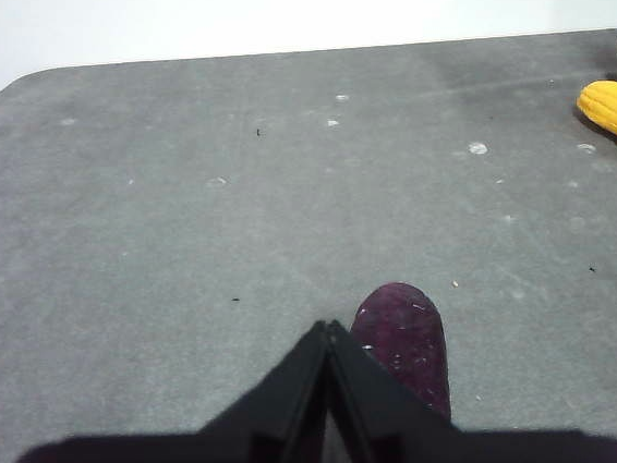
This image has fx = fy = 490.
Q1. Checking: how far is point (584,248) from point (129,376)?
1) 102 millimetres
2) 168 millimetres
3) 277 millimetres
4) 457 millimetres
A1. 3) 277 millimetres

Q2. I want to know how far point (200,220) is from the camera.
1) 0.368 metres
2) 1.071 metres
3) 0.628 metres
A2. 1) 0.368 metres

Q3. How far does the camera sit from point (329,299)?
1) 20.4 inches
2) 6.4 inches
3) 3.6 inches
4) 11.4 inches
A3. 4) 11.4 inches

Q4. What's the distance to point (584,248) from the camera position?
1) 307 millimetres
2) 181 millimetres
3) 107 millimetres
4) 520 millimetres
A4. 1) 307 millimetres

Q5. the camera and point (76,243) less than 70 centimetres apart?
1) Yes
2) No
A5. 1) Yes

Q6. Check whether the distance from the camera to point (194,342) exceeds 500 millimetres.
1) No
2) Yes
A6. 1) No

